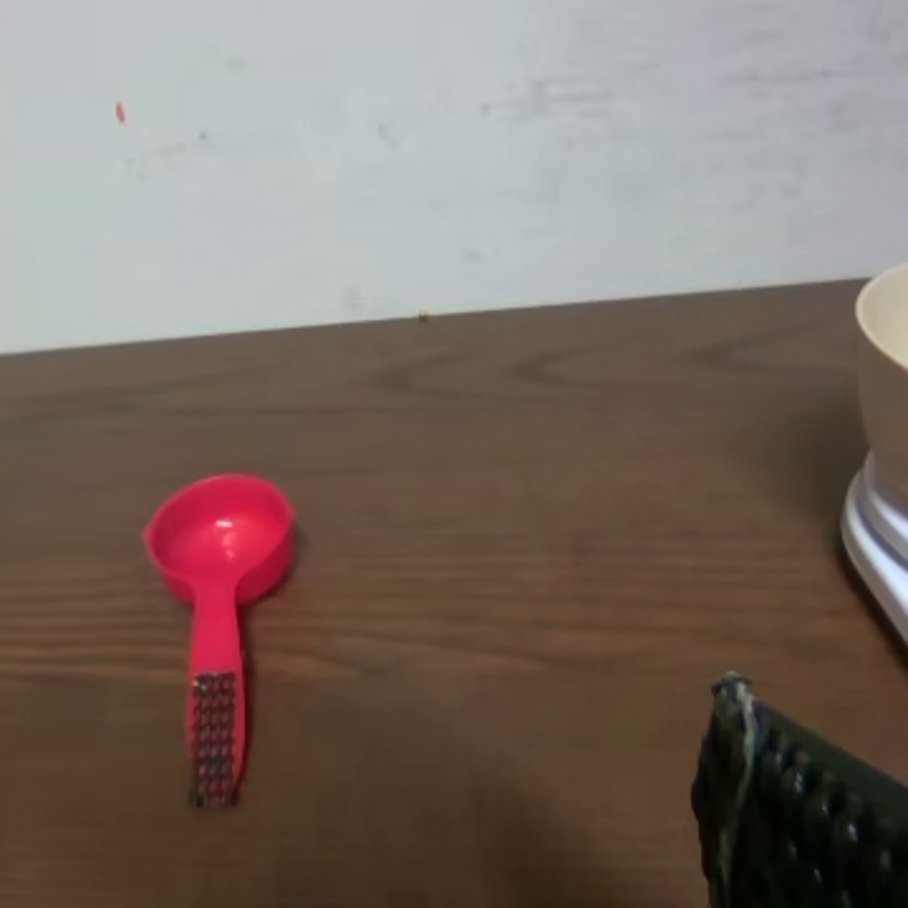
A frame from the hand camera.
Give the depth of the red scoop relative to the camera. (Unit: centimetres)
38.3 cm
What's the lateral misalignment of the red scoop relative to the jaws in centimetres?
5.9 cm to the left
